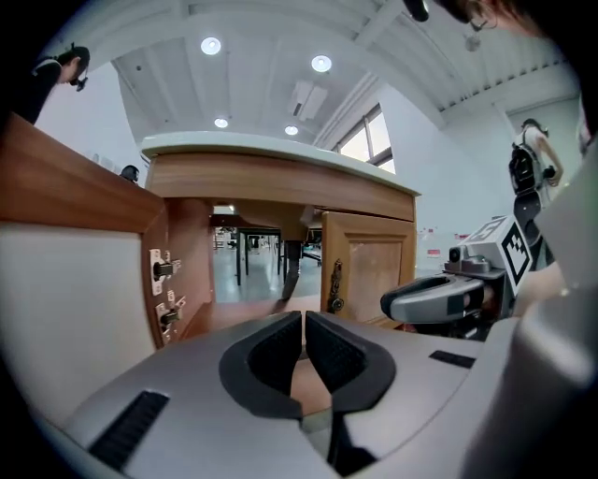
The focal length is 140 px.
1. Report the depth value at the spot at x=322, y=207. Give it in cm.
23.9
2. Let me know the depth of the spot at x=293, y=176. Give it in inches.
8.3
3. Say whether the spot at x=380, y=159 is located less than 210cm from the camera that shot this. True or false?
false
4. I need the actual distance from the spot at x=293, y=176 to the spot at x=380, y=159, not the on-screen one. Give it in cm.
421.5
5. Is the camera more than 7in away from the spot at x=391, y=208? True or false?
true
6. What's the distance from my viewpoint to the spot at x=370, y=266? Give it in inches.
10.8
